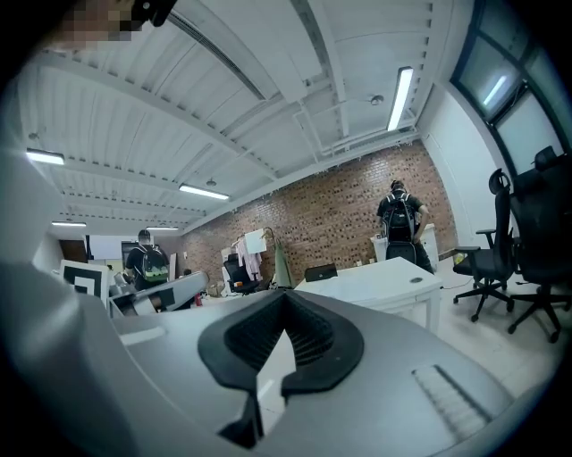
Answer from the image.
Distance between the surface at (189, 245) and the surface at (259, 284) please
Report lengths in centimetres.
~425.9 centimetres
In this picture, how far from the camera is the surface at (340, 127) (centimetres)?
~206.9 centimetres
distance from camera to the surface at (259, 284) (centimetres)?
~274.7 centimetres
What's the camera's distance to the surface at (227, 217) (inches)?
~155.5 inches
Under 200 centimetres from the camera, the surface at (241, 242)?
no
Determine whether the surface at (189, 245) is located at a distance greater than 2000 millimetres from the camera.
yes
